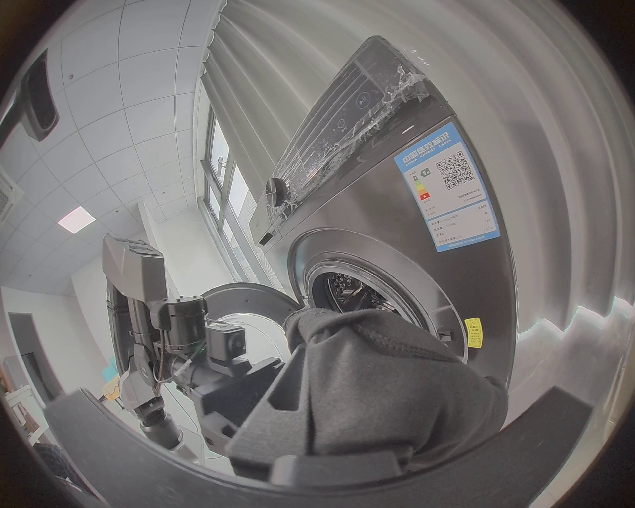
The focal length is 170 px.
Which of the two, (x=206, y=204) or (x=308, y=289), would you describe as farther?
(x=206, y=204)

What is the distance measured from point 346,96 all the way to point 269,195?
0.780 feet

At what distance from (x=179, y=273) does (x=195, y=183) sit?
5.956 feet

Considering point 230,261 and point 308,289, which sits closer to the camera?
point 308,289

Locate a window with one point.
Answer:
(229, 192)

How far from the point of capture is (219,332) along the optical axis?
13.4 cm

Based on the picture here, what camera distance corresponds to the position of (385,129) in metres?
0.140

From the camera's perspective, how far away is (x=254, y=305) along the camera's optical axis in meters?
0.459

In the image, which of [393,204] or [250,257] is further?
[250,257]

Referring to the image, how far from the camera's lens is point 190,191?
289.9 cm

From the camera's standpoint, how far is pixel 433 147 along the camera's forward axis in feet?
0.394

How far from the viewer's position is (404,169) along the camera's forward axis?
15.0cm

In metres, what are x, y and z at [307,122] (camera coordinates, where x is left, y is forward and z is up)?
(0.016, 0.207, 0.186)

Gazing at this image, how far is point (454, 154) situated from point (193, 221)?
4.317 metres

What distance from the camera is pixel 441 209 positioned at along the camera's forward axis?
141 millimetres

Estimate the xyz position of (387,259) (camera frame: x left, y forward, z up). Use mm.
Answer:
(-94, 225, -8)

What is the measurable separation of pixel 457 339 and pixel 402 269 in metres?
0.133

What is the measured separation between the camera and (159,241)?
273.4cm
